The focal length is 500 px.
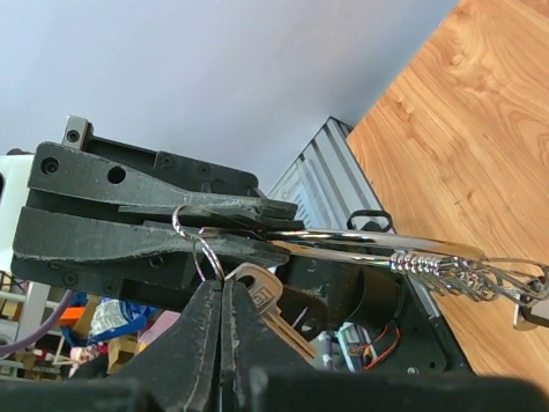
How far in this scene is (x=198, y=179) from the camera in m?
0.224

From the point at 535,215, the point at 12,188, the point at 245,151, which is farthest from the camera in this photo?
the point at 245,151

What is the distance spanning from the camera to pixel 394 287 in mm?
523

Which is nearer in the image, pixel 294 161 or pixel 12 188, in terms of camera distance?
pixel 12 188

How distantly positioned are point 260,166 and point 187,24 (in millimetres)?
257

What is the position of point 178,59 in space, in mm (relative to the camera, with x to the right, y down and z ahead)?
(-127, -190, 646)

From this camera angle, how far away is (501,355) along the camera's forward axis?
0.437m

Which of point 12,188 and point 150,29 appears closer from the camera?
point 12,188

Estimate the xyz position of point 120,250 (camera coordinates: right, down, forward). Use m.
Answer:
(-0.061, 0.018, 0.190)

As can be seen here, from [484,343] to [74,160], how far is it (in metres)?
0.393

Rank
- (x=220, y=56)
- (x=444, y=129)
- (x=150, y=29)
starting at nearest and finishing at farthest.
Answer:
1. (x=444, y=129)
2. (x=150, y=29)
3. (x=220, y=56)

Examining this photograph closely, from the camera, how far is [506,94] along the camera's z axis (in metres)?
0.519

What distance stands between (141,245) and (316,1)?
532 millimetres

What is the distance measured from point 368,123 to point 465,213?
0.707ft

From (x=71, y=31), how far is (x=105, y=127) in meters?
0.142

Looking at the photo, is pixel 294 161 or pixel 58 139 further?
pixel 294 161

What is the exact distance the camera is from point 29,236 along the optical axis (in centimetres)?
19.8

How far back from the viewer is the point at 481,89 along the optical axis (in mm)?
545

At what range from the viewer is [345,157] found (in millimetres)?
699

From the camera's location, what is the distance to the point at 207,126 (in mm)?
725

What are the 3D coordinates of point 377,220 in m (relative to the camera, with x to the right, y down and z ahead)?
(0.121, 0.018, 0.609)

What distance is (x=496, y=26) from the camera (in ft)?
1.830

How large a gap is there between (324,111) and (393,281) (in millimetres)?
315
